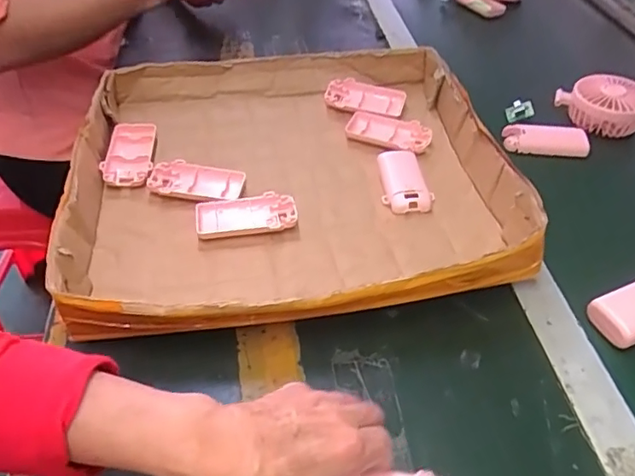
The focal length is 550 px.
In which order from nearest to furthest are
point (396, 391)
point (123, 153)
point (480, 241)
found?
point (396, 391), point (480, 241), point (123, 153)

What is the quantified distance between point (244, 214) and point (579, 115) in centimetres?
43.0

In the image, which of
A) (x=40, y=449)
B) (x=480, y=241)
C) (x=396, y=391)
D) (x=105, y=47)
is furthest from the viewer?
(x=105, y=47)

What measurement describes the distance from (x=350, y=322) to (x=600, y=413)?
0.195 meters

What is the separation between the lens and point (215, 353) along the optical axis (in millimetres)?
436

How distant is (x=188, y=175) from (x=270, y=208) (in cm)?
9.8

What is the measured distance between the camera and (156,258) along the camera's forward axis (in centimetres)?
48.1

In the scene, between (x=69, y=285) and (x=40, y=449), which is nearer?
(x=40, y=449)

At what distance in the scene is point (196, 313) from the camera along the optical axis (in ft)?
1.334

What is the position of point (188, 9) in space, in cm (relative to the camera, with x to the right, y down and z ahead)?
(-17.3, -30.6, 73.9)

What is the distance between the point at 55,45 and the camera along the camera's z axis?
661mm

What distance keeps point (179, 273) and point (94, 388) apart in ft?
0.577

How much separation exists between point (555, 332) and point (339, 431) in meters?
0.236

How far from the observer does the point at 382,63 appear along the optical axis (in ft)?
2.168

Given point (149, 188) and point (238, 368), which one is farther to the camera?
point (149, 188)

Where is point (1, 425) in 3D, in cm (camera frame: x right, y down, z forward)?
(-15.9, 9.4, 27.7)

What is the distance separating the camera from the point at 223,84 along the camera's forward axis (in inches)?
25.83

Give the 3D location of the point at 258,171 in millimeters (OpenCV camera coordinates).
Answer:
(-64, -71, 596)

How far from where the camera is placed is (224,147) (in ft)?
2.041

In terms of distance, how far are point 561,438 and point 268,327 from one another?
23.2cm

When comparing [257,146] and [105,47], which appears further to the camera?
[105,47]

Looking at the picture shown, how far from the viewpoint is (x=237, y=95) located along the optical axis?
2.174ft

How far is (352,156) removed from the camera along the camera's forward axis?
62.9 centimetres
